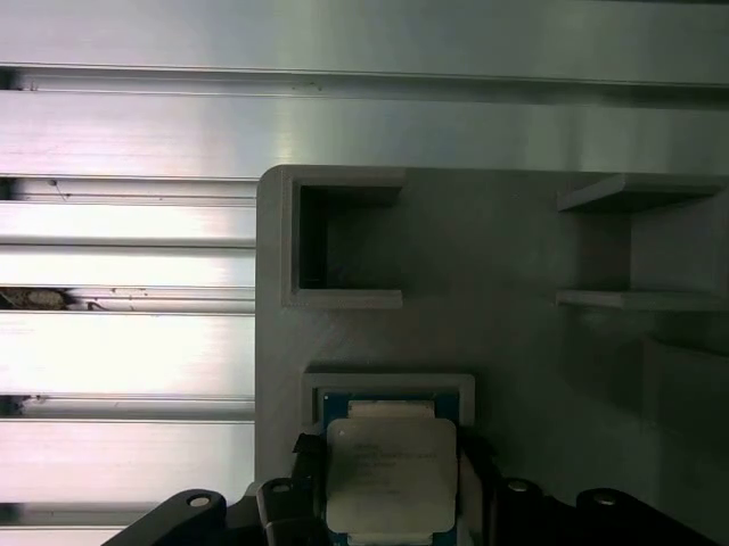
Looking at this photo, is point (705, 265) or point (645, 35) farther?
point (645, 35)

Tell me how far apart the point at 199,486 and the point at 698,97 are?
23.7 centimetres

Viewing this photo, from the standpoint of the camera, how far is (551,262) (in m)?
0.16

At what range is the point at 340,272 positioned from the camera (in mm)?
159

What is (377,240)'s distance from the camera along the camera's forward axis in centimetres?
15.9

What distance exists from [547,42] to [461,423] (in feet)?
0.46

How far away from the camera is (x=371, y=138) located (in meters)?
0.16

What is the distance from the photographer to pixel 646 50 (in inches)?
6.54

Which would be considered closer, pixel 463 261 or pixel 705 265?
pixel 705 265

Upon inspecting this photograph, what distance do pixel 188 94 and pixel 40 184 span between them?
0.06 meters

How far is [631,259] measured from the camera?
160mm

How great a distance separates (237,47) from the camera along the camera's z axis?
6.38 inches

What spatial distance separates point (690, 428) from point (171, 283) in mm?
184

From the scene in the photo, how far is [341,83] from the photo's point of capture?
0.539 ft

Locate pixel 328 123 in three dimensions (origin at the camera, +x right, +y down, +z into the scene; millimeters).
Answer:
(-13, -56, 163)

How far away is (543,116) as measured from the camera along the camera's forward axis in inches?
6.51

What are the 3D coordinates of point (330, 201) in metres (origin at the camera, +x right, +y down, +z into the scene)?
(-0.011, -0.025, 0.148)

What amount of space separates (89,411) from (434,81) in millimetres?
176

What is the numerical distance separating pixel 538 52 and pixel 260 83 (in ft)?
0.34

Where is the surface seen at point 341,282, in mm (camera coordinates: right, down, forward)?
(-8, 1, 159)
